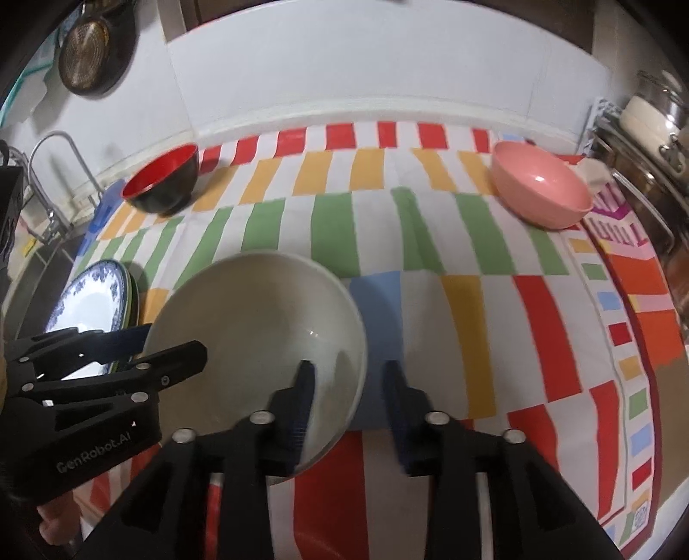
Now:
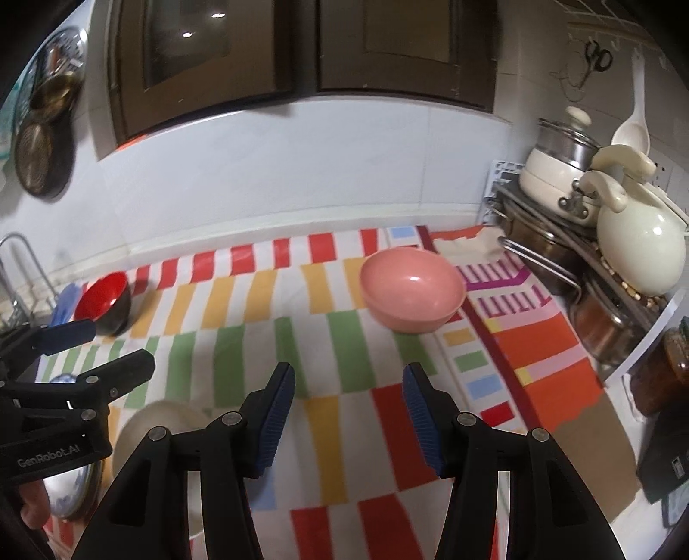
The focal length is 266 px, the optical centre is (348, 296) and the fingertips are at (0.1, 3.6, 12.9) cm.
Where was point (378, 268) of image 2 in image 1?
[506, 158]
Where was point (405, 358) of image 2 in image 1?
[539, 251]
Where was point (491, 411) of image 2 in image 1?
[616, 328]
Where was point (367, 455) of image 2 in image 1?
[513, 340]
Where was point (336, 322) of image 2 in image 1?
[464, 202]
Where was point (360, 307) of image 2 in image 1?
[485, 193]
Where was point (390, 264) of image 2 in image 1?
[517, 158]
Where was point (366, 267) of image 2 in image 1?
[497, 150]
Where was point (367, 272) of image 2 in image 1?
[496, 158]
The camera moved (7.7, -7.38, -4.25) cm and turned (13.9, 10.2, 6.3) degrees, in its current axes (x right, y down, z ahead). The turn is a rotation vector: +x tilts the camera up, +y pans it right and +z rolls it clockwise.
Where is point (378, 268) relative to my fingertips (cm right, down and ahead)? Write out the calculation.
In image 1: (506, 158)
Lens distortion: too large to triangulate
Depth by eye ≈ 32.9 cm
Right of the camera = (x - centre x) · depth / focal length = (378 - 348) · 32.9 / 266 = 3.7 cm
Down from the camera = (y - centre y) · depth / focal length = (268 - 296) · 32.9 / 266 = -3.5 cm
From the fingertips = (right, down, depth) - fingertips = (3.7, -3.5, 32.9) - (0.1, 3.6, 12.9) = (3.6, -7.1, 20.0) cm
Between the fingers? no
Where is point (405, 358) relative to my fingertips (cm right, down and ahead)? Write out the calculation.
In image 1: (539, 251)
Lens distortion: too large to triangulate
Depth by eye ≈ 27.7 cm
Right of the camera ≈ 6.2 cm
Down from the camera ≈ 6.6 cm
From the fingertips = (right, down, depth) - fingertips = (6.2, 6.6, 27.7) - (0.1, 3.6, 12.9) = (6.1, 3.0, 14.8) cm
Between the fingers? no
